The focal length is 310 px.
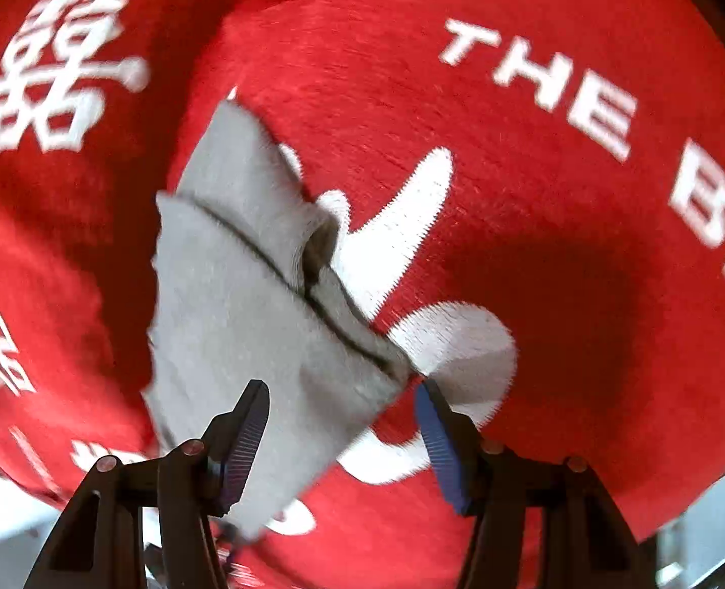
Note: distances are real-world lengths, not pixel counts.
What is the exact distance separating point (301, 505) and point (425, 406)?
20.0cm

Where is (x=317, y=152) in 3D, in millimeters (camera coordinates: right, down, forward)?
(-24, -81, 163)

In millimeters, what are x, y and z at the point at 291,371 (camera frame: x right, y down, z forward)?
(-42, 45, 176)

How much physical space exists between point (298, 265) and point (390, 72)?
0.118 meters

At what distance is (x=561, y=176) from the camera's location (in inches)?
3.99

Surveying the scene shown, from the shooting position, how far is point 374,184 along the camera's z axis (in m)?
0.147

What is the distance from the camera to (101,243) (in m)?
0.234

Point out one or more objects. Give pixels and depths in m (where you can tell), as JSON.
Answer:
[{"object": "large white motif", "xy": [423, 205], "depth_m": 0.134}, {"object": "cover", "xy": [550, 266], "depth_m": 0.107}, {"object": "garment", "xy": [247, 317]}]

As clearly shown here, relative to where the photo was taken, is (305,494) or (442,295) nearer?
(442,295)

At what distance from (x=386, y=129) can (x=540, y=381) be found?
0.450 ft

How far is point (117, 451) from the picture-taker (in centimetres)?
48.2

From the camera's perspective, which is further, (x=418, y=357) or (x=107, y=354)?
(x=107, y=354)

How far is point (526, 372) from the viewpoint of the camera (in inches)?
4.57

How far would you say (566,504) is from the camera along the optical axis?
0.168 feet

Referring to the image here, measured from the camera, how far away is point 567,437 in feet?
0.349

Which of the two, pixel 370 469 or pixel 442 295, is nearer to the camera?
pixel 442 295

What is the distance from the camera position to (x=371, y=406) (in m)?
0.153

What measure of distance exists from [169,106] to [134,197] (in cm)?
9.8
